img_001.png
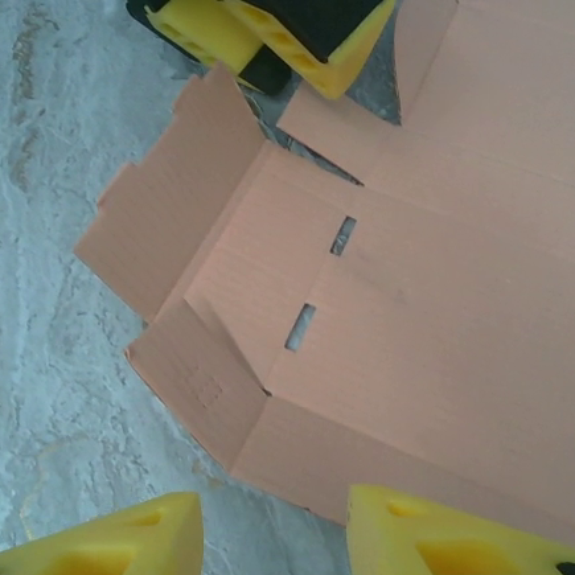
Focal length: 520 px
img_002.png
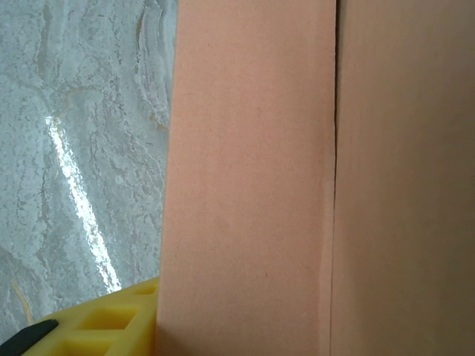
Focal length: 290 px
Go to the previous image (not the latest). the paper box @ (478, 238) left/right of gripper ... Right.
